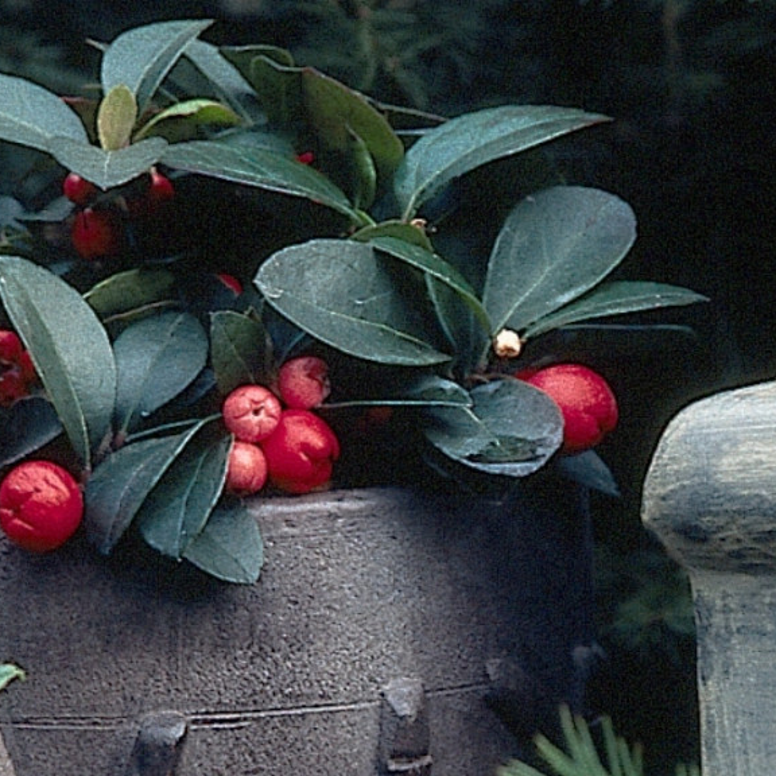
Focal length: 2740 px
Depth reading at the glossy green leaf at (477, 147)? A rough figure will do.
16 inches
Can you tell how far the cluster of red berries at (280, 431) is from the camera? A rough figure will do.
15 inches
Compute the norm of the vector from the red berry at (577, 403) to the cluster of red berries at (280, 431). A rough figure will do.
2 inches
